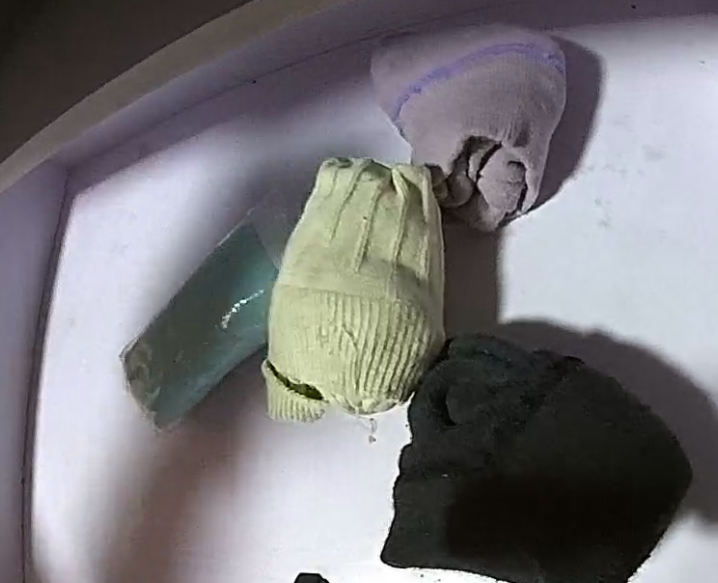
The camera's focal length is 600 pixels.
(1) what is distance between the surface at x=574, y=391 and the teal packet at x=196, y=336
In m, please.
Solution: approximately 0.151 metres
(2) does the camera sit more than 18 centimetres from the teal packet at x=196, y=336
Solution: yes
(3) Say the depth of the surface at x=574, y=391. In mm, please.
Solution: approximately 141 millimetres
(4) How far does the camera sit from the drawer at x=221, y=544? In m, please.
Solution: approximately 0.225 metres
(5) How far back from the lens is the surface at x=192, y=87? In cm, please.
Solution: approximately 30.2 centimetres
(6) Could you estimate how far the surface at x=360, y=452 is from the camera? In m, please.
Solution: approximately 0.203 metres
